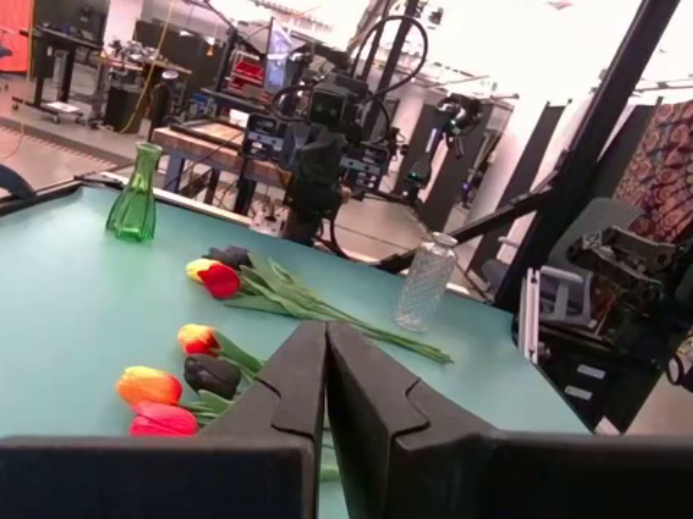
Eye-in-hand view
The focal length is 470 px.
Question: How far left/right must the TCP travel to sit in line with the orange tulip seen at (147,384) in inches?
Answer: left 4.1

Question: How far left/right must the TCP travel to sit in line with the dark tulip seen at (212,375) in inches?
Answer: left 2.6

Question: How far left/right must the TCP travel to sit in line with the red tulip seen at (160,420) in inches?
Answer: left 3.5

Question: how far forward must the claw go to be level with the red tulip seen at (160,420)
(in inches) Just the number.
Answer: 5.9

Question: How far must the end effector move forward until its tips are level with the orange tulip seen at (147,384) in inches? Just the number.
Answer: 7.0

Question: How big a vertical shift, in the tool frame, aims the gripper at the orange tulip seen at (147,384) in inches?
Answer: down 5.2

Question: how far ahead along the gripper direction is the dark tulip seen at (212,375)
(in inches) Just the number.
Answer: 8.4

